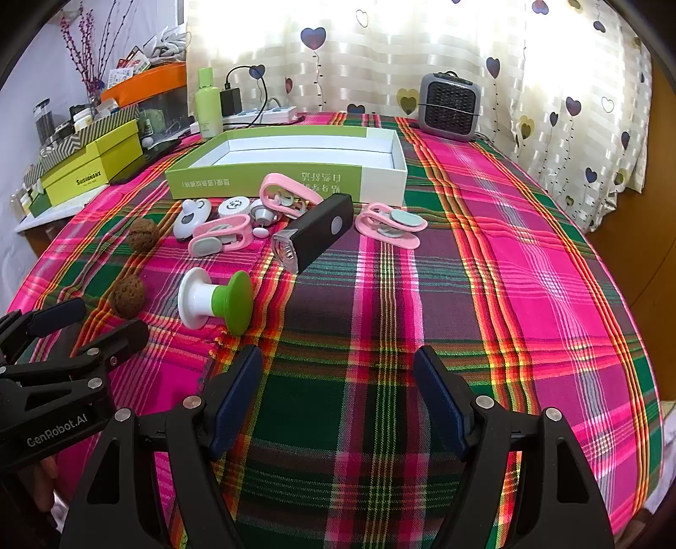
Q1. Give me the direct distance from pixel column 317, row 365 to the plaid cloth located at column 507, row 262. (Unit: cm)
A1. Roughly 16.0 centimeters.

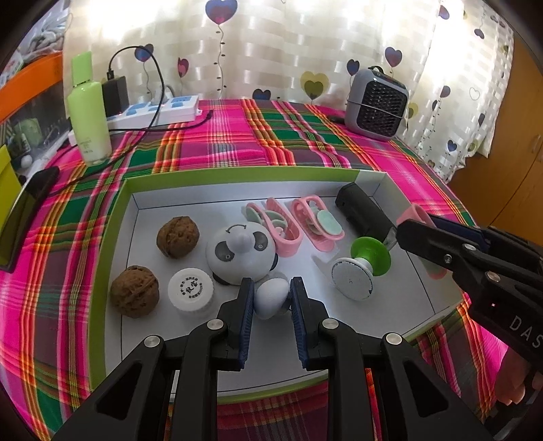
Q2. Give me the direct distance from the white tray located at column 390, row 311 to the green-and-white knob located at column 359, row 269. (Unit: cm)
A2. Roughly 5.5 centimeters.

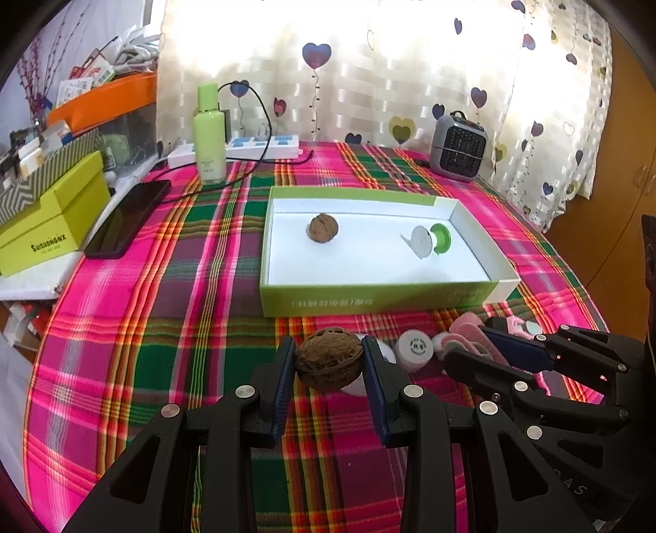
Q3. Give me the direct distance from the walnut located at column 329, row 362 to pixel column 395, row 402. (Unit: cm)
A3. Roughly 3.6 centimeters.

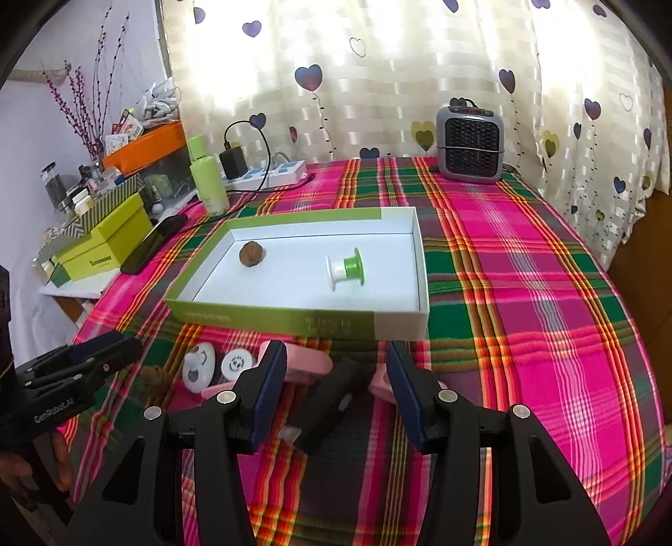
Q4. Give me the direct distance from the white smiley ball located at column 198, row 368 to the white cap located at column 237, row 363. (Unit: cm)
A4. Roughly 3.5 centimeters.

